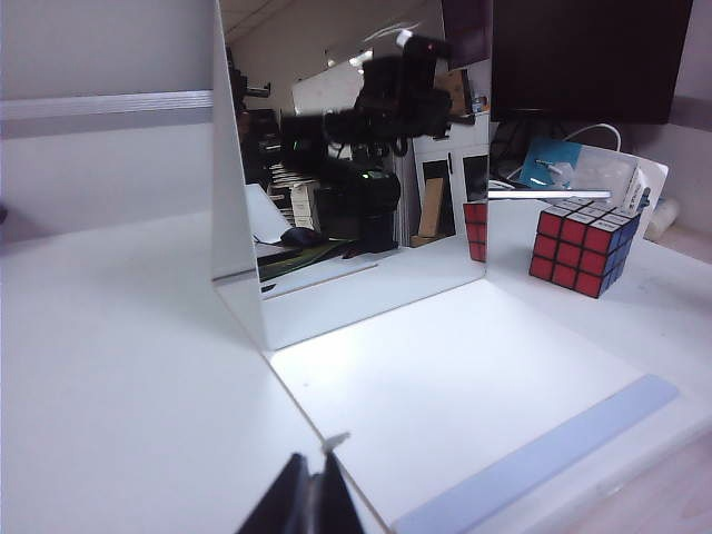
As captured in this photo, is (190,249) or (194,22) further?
(194,22)

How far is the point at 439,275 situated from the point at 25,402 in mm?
293

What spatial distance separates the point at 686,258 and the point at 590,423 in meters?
0.274

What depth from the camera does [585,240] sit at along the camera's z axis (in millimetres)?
381

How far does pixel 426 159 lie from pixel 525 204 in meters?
0.219

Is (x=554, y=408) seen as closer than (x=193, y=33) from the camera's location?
Yes

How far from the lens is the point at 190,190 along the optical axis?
60.5cm

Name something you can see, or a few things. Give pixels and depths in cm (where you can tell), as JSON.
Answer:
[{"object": "mirror", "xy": [366, 224]}, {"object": "cube", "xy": [584, 247], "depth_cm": 38.3}]

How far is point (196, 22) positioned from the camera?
56.2 centimetres

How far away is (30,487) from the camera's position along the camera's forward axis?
226 millimetres

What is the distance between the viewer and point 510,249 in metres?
0.470

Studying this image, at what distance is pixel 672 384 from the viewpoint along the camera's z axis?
0.303m

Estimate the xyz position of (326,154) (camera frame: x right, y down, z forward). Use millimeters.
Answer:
(-33, -97, 429)

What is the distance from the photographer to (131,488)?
22.8 cm

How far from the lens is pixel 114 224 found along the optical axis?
0.576 m

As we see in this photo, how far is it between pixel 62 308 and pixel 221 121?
19.3 cm

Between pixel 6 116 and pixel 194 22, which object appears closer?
pixel 6 116

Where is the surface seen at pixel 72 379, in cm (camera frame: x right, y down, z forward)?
(-16.9, 6.5, 29.4)
